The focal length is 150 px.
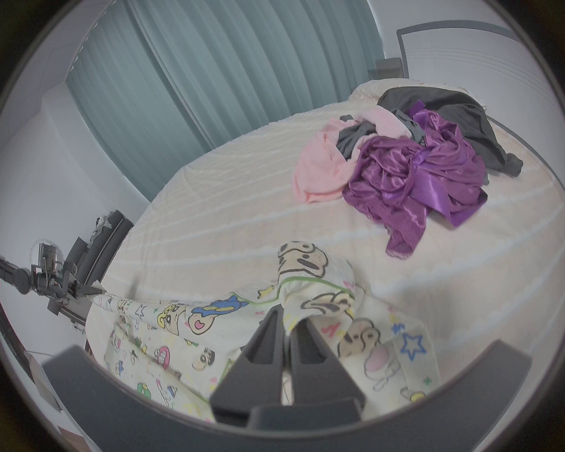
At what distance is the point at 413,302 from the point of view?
0.384 feet

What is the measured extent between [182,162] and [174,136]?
30.5cm

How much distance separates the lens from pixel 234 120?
3.784ft

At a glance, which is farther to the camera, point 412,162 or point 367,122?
point 367,122

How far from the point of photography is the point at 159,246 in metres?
0.392

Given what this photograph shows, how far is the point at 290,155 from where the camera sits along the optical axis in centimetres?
42.5

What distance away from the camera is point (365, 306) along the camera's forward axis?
0.419 ft

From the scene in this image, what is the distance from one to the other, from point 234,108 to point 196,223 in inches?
48.58

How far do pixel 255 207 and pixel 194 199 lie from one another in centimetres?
32.4

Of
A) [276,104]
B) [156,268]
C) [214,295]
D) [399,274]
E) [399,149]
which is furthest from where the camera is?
[276,104]

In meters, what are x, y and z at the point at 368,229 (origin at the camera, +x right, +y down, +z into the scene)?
(0.118, 0.005, 0.190)

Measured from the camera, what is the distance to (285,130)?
65.2 centimetres

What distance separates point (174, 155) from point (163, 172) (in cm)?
33.1

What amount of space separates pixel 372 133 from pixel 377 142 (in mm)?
43

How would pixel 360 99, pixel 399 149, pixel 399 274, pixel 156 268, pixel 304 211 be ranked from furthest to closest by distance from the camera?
1. pixel 360 99
2. pixel 156 268
3. pixel 304 211
4. pixel 399 149
5. pixel 399 274

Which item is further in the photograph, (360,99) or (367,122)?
(360,99)

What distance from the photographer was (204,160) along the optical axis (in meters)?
0.911

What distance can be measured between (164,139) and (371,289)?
199.4 centimetres

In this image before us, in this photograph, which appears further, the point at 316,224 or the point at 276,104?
the point at 276,104

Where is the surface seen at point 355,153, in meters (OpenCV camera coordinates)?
(0.111, -0.110, 0.203)

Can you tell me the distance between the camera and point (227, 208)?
36.0 cm

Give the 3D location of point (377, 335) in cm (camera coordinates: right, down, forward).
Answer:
(8.5, 9.7, 10.3)

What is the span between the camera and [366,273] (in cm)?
15.7
